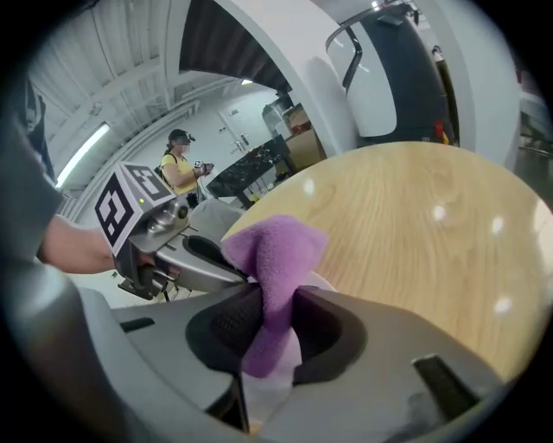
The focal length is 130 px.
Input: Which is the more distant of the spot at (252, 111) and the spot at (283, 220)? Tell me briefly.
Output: That's the spot at (252, 111).
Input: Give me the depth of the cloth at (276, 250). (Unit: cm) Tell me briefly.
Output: 9.5 cm from the camera.
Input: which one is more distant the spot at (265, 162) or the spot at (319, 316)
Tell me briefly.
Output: It would be the spot at (265, 162).
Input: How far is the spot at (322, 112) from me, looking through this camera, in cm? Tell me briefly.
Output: Somewhere near 66.7 cm.
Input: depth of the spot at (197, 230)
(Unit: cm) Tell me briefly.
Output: Roughly 17.6 cm.
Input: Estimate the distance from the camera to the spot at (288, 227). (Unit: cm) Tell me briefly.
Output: Close to 9.9 cm.
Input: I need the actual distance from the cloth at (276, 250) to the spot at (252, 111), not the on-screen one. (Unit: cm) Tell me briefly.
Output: Straight line: 409.9 cm.
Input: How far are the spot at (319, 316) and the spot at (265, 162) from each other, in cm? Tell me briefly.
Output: Best guess: 80.2 cm.
